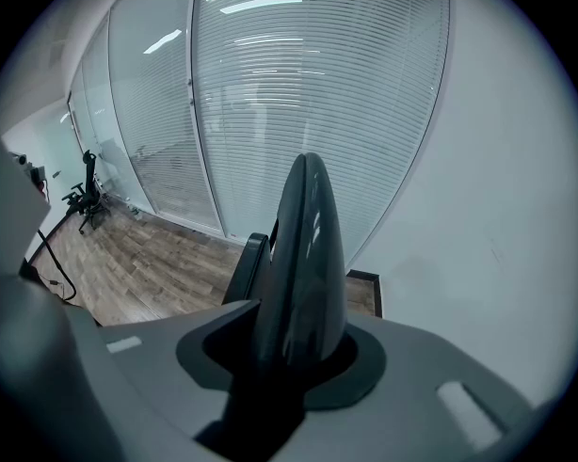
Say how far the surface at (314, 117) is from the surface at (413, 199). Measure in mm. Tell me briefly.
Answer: roughly 607 mm
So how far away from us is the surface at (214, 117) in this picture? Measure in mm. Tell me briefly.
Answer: The camera is 589 mm from the surface at (214, 117).
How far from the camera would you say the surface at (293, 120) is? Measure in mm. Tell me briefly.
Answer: Around 551 mm.
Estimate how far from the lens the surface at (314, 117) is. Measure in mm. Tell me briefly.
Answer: Estimated at 519 mm.
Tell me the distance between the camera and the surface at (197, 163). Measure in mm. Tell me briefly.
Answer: That's 812 mm.
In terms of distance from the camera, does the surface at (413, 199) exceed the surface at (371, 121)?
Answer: Yes
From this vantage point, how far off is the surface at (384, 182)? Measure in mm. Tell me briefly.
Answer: Roughly 622 mm.
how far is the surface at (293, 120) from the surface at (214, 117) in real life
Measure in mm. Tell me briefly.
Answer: Best guess: 436 mm.
